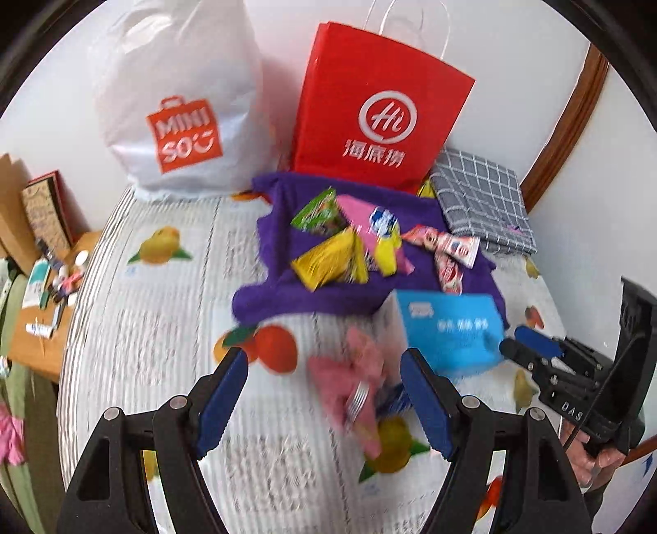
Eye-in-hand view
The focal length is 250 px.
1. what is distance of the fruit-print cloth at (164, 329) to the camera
Approximately 218 millimeters.
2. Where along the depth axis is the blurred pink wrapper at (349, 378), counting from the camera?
Its depth is about 187 millimeters.
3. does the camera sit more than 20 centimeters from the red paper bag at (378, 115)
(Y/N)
Y.
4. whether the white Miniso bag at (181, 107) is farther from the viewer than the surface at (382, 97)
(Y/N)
N.
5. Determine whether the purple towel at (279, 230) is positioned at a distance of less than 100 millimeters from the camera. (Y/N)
N.
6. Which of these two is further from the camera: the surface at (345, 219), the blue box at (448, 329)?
I'd go with the surface at (345, 219).
